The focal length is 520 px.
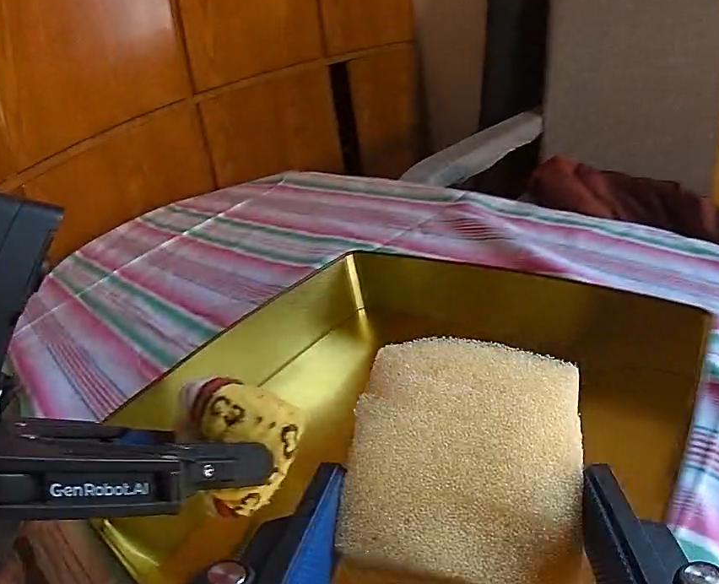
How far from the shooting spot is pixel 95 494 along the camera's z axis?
13.6 centimetres

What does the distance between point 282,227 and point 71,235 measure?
18.11 inches

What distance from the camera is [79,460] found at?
0.135m

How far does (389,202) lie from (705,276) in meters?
0.385

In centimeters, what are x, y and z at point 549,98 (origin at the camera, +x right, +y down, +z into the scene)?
(38.3, -41.7, 99.1)

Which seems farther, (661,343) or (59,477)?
(661,343)

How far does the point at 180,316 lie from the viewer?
493 mm

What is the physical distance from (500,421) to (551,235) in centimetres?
41.3

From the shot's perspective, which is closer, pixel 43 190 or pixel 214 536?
pixel 214 536

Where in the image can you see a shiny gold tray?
[685, 398]

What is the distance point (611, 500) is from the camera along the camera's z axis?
0.085m

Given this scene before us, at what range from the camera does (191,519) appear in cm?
26.9

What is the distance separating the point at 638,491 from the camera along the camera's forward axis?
0.710 ft

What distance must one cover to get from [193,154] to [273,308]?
0.743 m

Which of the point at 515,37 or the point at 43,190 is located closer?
the point at 43,190

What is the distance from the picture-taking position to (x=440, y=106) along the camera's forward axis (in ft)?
4.878

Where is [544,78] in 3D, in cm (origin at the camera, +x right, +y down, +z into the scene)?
(37.6, -46.8, 99.9)

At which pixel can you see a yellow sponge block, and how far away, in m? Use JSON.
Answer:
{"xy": [464, 456], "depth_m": 0.102}

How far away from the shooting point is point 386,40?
132.5 cm
